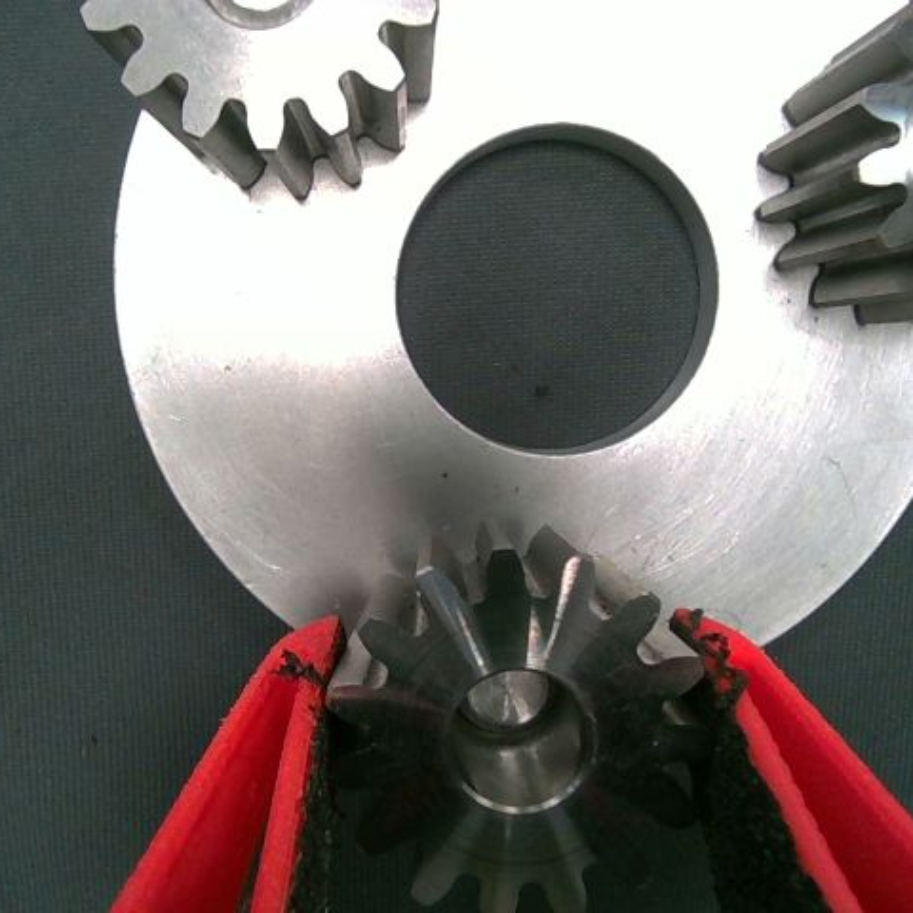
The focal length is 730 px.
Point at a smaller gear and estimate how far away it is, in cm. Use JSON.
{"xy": [518, 742], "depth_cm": 8.1}
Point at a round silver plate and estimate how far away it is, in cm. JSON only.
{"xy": [307, 447], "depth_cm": 11.3}
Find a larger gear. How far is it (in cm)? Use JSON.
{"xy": [261, 84], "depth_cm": 8.1}
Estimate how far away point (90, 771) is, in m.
0.125
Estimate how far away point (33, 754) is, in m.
0.125
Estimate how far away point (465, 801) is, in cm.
7.8
